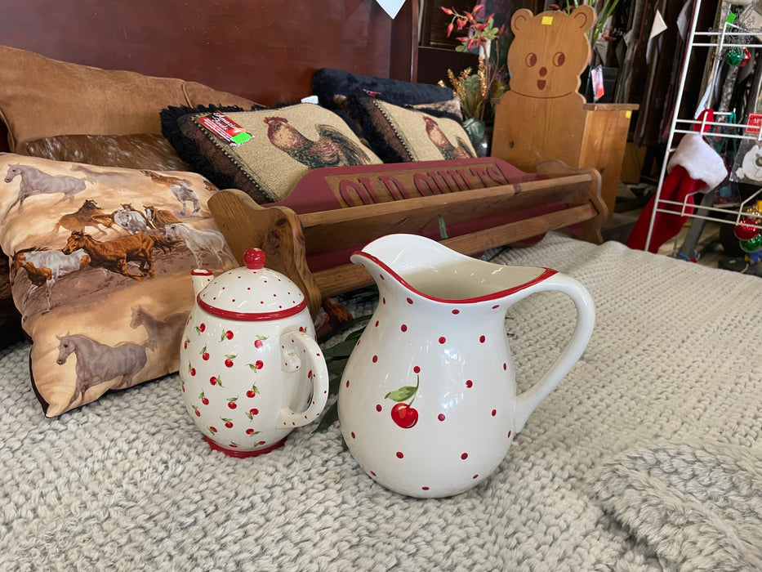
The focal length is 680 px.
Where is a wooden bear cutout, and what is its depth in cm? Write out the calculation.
Pixel: (544, 89)
Edge pixels: (528, 171), (559, 12)
Apparent size = √((559 - 528)² + (171 - 12)²) = 162 px
True size ≈ 45.6 cm
Depth = focal length × true size / apparent size = 680 × 45.6 / 162 = 191.4 cm
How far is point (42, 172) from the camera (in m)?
0.902
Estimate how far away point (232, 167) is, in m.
1.132
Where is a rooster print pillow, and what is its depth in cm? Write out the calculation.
Pixel: (272, 147)
Edge pixels: (190, 142), (367, 147)
Apparent size = √((367 - 190)² + (147 - 142)²) = 177 px
True size ≈ 30.9 cm
Depth = focal length × true size / apparent size = 680 × 30.9 / 177 = 118.7 cm
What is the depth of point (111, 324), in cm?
82.5
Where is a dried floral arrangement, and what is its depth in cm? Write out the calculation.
Pixel: (487, 61)
Edge pixels: (474, 6), (481, 121)
Apparent size = √((481 - 474)² + (121 - 6)²) = 115 px
True size ≈ 35.3 cm
Depth = focal length × true size / apparent size = 680 × 35.3 / 115 = 208.7 cm
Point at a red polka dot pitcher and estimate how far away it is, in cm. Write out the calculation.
Pixel: (443, 367)
Edge pixels: (399, 492), (478, 261)
Apparent size = √((478 - 399)² + (492 - 261)²) = 244 px
True size ≈ 24.3 cm
Depth = focal length × true size / apparent size = 680 × 24.3 / 244 = 67.7 cm
